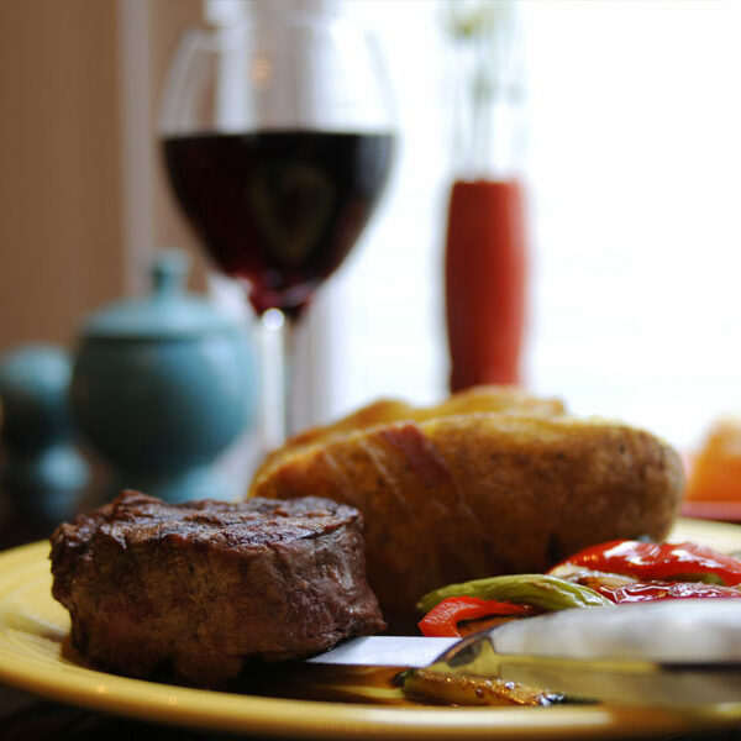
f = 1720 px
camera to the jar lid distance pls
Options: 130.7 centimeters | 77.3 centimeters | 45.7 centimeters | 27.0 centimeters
77.3 centimeters
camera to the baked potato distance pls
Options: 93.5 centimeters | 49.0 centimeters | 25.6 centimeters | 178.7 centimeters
49.0 centimeters
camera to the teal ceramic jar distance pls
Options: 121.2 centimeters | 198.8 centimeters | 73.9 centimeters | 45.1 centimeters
73.9 centimeters
